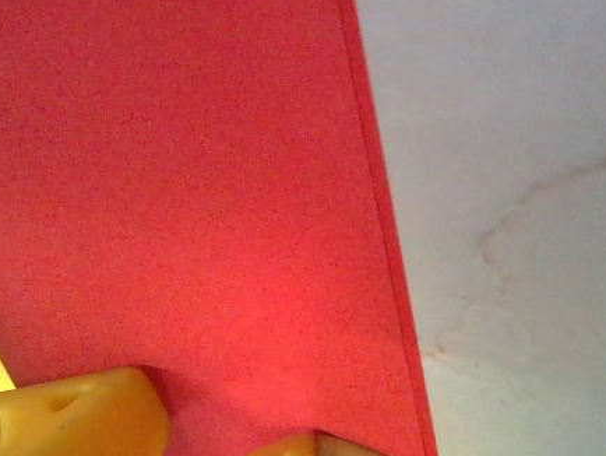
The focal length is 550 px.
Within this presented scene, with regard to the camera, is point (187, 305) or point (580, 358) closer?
point (580, 358)

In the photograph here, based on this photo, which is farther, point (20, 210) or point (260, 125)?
point (20, 210)

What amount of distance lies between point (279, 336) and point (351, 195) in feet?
0.086

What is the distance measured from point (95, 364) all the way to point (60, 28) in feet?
0.187

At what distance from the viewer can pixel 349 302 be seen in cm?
6.9

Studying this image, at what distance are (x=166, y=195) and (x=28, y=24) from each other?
2.8cm

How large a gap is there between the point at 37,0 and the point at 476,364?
0.228 ft

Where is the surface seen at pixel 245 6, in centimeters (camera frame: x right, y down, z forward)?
(-0.6, -2.3, 5.9)

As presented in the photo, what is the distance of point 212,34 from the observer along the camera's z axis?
62 millimetres

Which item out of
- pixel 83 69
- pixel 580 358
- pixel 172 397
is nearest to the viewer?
pixel 580 358

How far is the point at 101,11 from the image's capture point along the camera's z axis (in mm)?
68

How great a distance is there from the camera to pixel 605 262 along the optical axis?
4.6 cm

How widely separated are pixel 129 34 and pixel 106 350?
0.054 metres

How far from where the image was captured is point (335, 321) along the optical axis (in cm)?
7.1

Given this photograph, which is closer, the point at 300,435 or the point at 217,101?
the point at 217,101

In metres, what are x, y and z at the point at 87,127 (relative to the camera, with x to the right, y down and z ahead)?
(-0.030, -0.014, 0.076)

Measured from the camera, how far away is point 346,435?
0.080m

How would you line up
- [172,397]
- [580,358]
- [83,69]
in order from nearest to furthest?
[580,358], [83,69], [172,397]

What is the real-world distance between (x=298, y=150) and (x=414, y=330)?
0.025 m

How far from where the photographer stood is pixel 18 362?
0.108 meters

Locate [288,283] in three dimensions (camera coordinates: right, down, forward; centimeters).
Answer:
(-0.2, 0.7, 7.2)

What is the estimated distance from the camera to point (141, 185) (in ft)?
0.252

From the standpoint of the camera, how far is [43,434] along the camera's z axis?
0.236 feet
